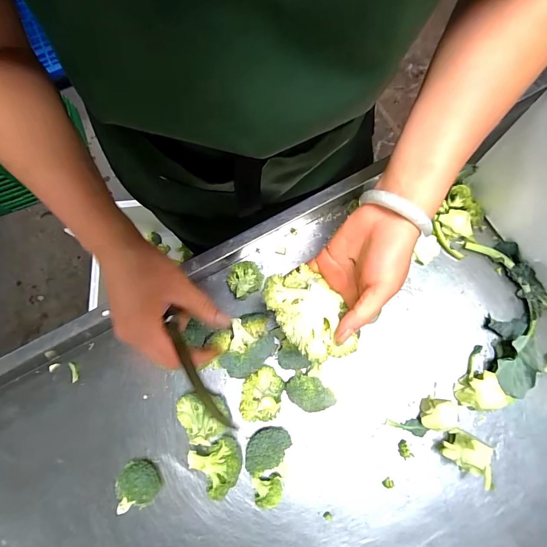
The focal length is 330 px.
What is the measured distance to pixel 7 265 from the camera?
131.0 cm

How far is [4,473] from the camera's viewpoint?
41.6cm

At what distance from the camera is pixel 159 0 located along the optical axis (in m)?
0.168

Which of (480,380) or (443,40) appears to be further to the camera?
(480,380)

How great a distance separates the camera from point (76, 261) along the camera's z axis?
4.298 feet

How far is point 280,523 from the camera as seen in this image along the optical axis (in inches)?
15.62

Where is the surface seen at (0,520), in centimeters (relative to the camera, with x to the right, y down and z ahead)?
(-32.7, 29.6, 40.0)

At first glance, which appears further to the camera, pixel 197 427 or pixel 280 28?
pixel 197 427

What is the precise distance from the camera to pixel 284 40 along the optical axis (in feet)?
0.627

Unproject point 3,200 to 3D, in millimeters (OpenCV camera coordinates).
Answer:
(-1047, -282, 1294)

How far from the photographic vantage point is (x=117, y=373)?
0.448 m

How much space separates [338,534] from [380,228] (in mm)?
362

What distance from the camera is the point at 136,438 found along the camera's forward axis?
0.425 m

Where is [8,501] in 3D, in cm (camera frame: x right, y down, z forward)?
(-32.4, 27.8, 40.7)

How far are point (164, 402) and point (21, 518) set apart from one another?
0.672 feet

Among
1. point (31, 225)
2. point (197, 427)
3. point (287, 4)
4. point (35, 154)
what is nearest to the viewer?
point (287, 4)

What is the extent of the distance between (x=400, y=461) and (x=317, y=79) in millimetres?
427

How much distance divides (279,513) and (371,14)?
1.579 feet

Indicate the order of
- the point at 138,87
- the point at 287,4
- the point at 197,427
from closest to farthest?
the point at 287,4, the point at 138,87, the point at 197,427

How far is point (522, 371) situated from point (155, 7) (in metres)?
0.526

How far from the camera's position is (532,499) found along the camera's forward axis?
1.307 feet

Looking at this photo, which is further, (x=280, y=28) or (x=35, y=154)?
(x=35, y=154)

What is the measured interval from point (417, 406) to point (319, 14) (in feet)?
1.405
